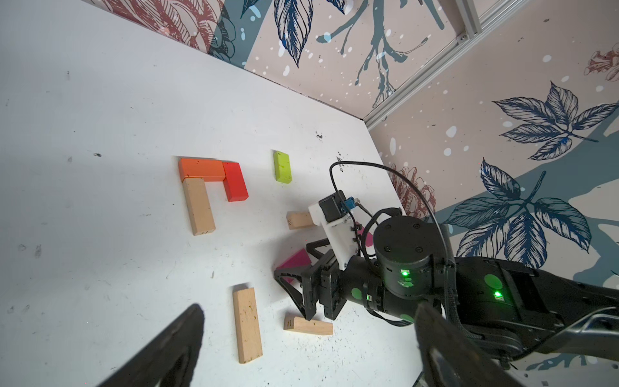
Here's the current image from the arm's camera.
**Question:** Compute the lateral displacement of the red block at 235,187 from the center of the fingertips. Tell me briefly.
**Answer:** Maybe 4.5 inches left.

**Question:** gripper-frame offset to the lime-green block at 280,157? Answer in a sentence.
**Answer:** The gripper should go 2.2 inches left, 2.3 inches down and 14.2 inches forward.

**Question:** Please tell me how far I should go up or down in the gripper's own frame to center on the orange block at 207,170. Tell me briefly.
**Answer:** The gripper should go 1.4 inches down.

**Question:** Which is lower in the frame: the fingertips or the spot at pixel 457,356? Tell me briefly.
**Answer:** In the frame, the spot at pixel 457,356 appears lower than the fingertips.

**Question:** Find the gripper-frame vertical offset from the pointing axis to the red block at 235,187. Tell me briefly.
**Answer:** Go 2.6 inches down.

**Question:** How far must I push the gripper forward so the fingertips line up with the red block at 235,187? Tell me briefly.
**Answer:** 9.7 inches or so.

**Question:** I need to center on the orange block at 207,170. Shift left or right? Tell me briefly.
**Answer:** Left, judging by the image.

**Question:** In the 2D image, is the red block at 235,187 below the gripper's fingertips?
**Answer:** No.

